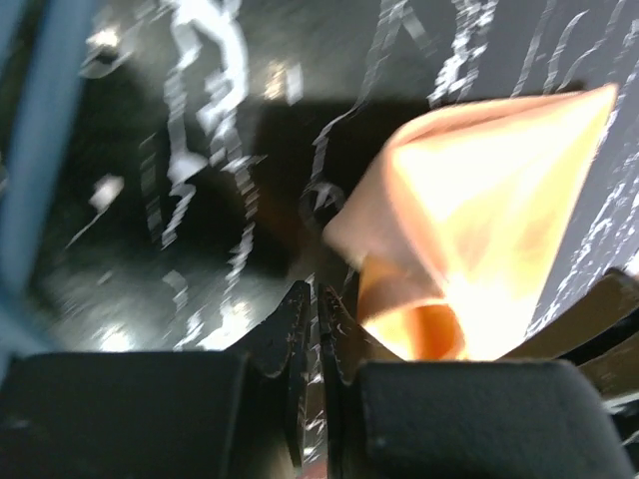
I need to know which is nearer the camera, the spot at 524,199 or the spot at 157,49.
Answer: spot at 157,49
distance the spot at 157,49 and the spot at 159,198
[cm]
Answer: 3.8
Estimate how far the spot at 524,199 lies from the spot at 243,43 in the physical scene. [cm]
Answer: 18.9
